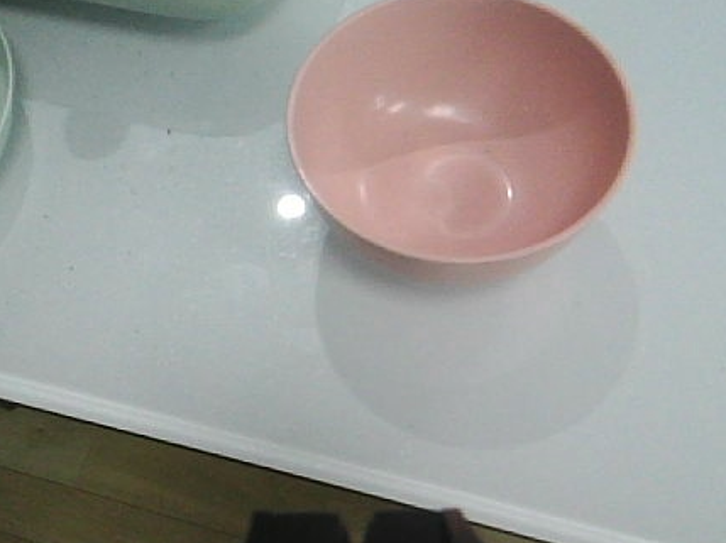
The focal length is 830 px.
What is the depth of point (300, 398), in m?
0.34
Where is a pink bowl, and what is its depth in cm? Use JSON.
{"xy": [462, 126], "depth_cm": 38.5}
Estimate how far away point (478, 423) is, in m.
0.34
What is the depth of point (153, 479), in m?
1.14
